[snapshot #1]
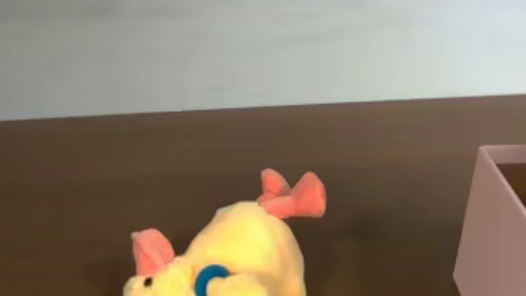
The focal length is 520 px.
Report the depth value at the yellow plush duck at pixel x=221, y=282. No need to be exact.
291 mm.
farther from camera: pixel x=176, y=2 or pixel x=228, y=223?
Pixel x=176, y=2.
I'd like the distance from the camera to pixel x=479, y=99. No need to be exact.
614 mm.
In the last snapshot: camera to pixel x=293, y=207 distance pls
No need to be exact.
334 mm.
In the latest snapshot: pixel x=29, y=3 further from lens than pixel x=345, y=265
Yes.
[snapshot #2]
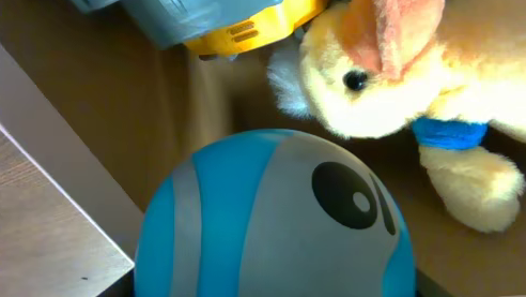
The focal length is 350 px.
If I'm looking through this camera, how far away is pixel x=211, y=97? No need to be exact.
164 mm.
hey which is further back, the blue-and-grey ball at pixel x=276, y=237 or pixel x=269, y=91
Pixel x=269, y=91.
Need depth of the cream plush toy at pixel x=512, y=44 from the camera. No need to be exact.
91 mm.
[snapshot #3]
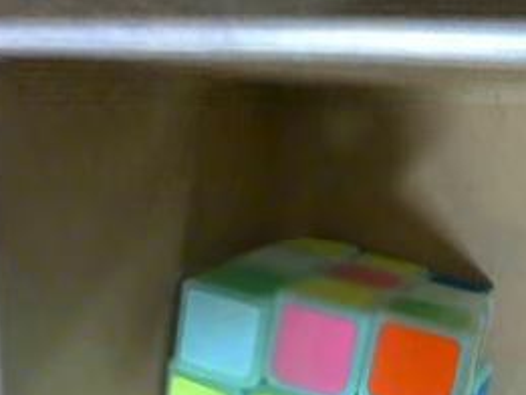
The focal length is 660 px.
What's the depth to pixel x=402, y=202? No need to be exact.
172 mm.
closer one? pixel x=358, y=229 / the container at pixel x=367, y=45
The container at pixel x=367, y=45.
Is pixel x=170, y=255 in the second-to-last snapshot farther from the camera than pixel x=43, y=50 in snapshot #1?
No.
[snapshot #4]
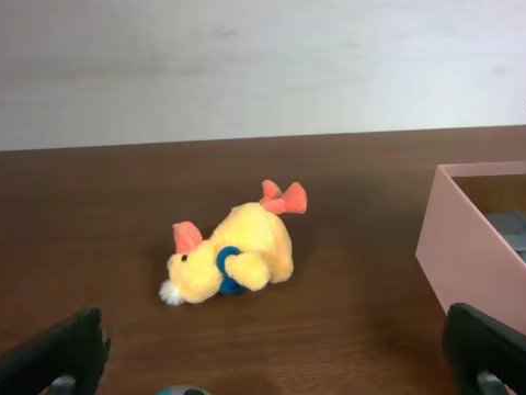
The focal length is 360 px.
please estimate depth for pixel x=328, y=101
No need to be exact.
599 mm.
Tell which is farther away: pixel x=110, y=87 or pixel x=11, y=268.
Pixel x=110, y=87.
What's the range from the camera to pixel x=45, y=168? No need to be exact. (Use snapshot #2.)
80 mm.
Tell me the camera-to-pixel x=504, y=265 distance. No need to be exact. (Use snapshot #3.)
161 mm.
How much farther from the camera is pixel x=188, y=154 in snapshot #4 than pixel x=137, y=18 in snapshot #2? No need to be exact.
498 mm.
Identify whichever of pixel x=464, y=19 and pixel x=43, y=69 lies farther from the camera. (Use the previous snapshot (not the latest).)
Pixel x=464, y=19.
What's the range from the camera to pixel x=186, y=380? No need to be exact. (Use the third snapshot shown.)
136 mm.
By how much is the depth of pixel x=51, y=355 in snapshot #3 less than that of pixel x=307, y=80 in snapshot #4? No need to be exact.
464 mm.
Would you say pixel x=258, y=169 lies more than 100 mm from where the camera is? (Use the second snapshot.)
No.
